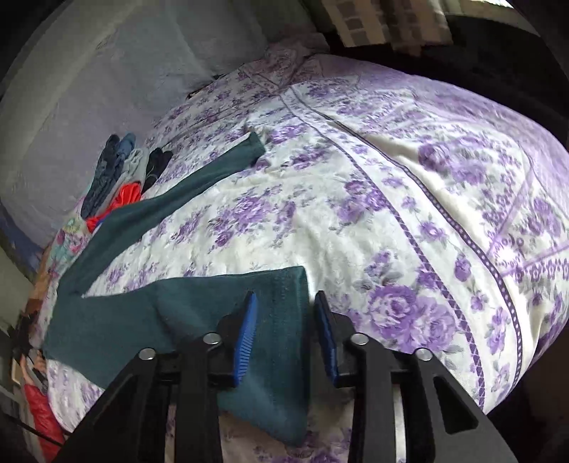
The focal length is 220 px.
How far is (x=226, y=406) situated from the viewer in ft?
0.260

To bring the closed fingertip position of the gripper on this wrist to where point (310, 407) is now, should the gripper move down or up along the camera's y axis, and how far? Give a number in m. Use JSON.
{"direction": "down", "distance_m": 0.041}

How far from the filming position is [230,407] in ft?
0.259

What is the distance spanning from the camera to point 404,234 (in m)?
0.116

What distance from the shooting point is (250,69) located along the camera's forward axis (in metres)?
0.566

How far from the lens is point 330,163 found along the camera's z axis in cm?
19.3

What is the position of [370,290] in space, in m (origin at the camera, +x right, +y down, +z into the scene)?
(0.043, 0.025, 0.105)

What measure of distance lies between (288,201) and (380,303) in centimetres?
11.6

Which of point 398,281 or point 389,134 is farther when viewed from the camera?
point 389,134

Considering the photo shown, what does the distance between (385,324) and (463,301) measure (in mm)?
43

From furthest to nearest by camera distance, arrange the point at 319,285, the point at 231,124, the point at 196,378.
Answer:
the point at 231,124 > the point at 319,285 > the point at 196,378

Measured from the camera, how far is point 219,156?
35.8 centimetres

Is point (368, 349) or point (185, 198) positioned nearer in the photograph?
point (368, 349)

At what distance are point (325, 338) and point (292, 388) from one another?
34 mm

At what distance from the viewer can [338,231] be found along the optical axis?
0.455 feet

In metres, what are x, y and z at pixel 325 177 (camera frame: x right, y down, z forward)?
(0.034, -0.056, 0.181)

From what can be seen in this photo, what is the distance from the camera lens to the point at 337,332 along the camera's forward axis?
83 millimetres

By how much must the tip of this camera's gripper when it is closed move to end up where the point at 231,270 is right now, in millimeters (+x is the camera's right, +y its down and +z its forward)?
(-41, -16, 28)

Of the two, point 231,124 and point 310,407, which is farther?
point 231,124

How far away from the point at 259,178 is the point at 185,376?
0.209m

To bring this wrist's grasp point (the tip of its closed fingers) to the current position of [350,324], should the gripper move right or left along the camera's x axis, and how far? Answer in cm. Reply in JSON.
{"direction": "right", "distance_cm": 2.7}

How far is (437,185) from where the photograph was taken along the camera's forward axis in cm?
12.9

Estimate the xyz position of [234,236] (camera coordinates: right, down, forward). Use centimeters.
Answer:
(-4.4, -0.5, 18.1)

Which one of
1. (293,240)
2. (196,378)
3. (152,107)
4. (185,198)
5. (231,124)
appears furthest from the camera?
(152,107)

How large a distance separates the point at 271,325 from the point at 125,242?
0.335m

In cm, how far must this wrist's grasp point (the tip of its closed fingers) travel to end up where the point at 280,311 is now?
1.2

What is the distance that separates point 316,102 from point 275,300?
38.4cm
